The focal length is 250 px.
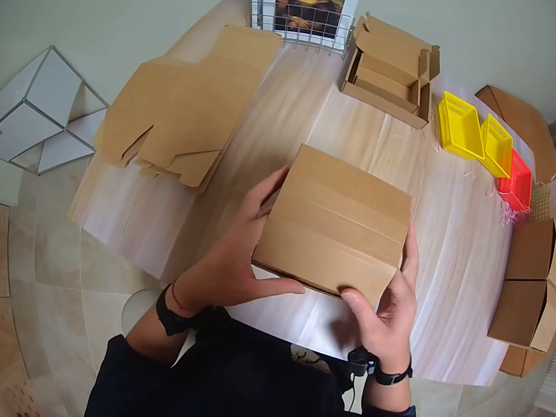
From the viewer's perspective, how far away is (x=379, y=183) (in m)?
0.264

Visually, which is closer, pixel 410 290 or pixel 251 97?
pixel 410 290

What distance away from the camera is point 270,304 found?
1.283 feet

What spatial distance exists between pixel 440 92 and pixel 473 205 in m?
0.315

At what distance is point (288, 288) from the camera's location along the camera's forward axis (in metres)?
0.247

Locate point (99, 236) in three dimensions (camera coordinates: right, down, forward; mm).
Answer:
(-372, 52, 407)

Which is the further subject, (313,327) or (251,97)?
(251,97)

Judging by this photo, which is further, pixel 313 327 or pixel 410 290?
pixel 313 327

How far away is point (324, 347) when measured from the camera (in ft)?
1.247

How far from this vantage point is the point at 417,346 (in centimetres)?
37.6

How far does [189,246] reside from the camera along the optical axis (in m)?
0.415

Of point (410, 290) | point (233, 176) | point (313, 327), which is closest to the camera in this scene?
point (410, 290)

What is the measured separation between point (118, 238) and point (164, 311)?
23.4cm

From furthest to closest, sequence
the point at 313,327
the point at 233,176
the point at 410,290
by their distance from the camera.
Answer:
1. the point at 233,176
2. the point at 313,327
3. the point at 410,290

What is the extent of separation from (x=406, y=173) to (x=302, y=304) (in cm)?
33.1

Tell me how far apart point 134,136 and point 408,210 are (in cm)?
47.3

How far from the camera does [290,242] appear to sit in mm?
256

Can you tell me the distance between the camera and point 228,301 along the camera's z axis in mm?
254

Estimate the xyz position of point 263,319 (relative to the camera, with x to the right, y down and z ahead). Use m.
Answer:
(-0.025, 0.188, 0.386)

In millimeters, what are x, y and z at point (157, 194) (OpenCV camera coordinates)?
(-225, -30, 419)

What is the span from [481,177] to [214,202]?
0.632m

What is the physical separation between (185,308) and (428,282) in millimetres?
438

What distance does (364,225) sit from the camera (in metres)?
0.251
